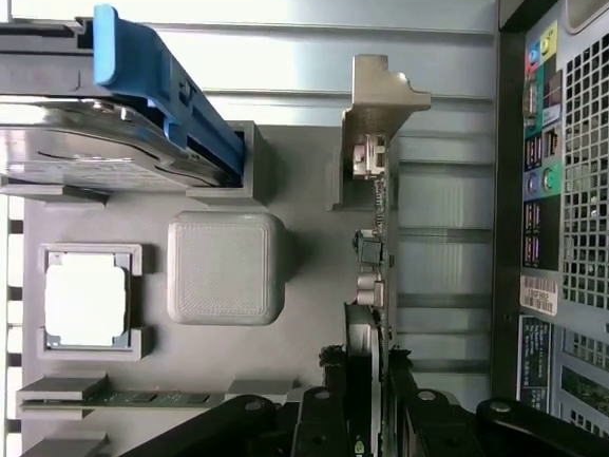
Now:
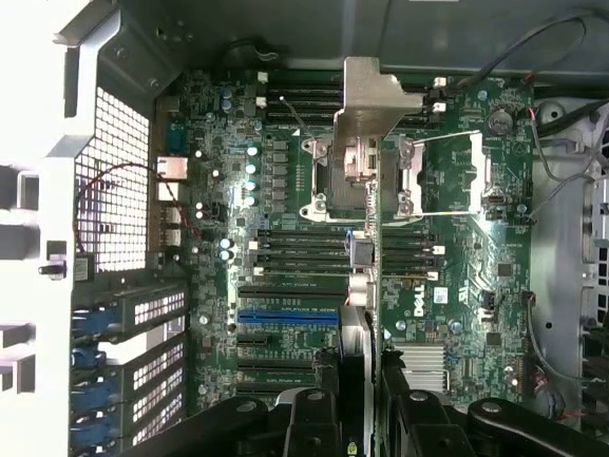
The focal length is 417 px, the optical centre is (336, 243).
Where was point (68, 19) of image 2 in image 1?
out of view
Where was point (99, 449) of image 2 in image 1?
out of view
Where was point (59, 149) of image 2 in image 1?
out of view
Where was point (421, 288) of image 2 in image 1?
out of view
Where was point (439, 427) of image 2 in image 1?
on the gripper
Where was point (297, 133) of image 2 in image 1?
out of view
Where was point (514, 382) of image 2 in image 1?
out of view
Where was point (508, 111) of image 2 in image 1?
out of view
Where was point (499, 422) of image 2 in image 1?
on the gripper
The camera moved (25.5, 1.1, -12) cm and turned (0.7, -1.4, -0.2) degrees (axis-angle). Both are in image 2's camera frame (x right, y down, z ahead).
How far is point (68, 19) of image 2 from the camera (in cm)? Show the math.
Same point in image 1: out of view, so can't triangulate
Depth by eye ≈ 20.3 cm
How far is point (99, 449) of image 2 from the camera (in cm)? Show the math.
Same point in image 1: out of view, so can't triangulate
Depth by eye ≈ 23.5 cm
